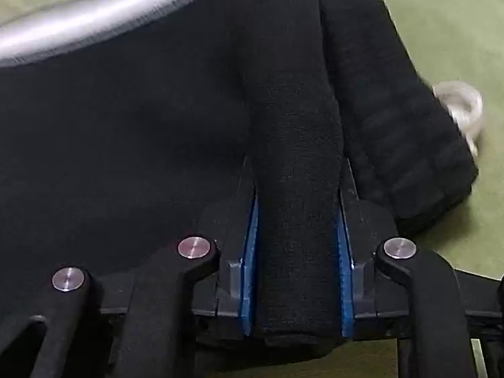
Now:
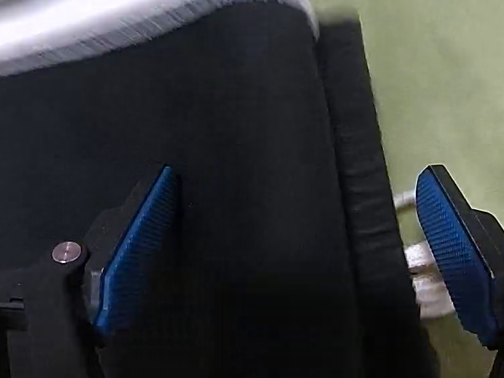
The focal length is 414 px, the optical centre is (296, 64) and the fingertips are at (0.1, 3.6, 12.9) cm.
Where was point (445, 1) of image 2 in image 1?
out of view
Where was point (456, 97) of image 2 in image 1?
[454, 48]
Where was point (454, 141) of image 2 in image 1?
[457, 72]
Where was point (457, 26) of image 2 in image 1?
[449, 9]
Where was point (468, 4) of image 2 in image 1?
out of view
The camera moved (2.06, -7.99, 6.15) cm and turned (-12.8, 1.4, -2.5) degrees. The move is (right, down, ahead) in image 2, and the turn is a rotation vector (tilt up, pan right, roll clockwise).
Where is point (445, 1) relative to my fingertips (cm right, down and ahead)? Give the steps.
Match in image 1: out of view, so can't triangulate
Depth ≈ 23.3 cm
Right of the camera ≈ 8.8 cm
Down from the camera ≈ -3.8 cm
From the fingertips = (right, down, depth) - fingertips = (8.8, -3.8, 23.3) - (0.1, 3.6, 12.9) = (8.7, -7.4, 10.4) cm
If I closed now, would that point be between the fingertips? no
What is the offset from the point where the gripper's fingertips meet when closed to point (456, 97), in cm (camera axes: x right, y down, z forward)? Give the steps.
Match in image 1: (454, 48)
Lens distortion: small
With the camera's turn undone = (454, 48) rotated by (12.8, -1.4, 2.5) degrees = (450, -39)
Parallax in y = -39 - 97 = -136 px
Pixels from centre = -39 - 64 = -103 px
Depth = (focal length * move down - pixels from centre * move ahead) / parallax = (414 * (-7.99) - (-103) * 6.15) / (-136) = (-3307.86 - (-633.45)) / (-136) = -2674.41 / (-136) = 19.7 cm
Right of the camera ≈ 8.0 cm
Down from the camera ≈ 1.6 cm
From the fingertips = (right, down, depth) - fingertips = (8.0, 1.6, 19.7) - (0.1, 3.6, 12.9) = (7.9, -2.0, 6.8) cm
If I closed now, would that point be between the fingertips? no
